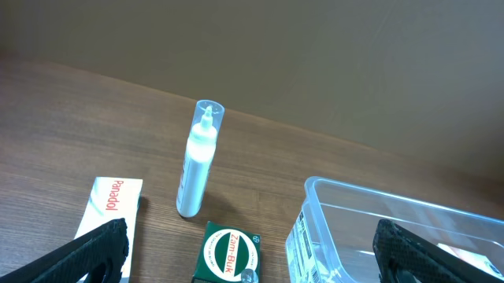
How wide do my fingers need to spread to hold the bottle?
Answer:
3.0 cm
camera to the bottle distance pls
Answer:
26.2 cm
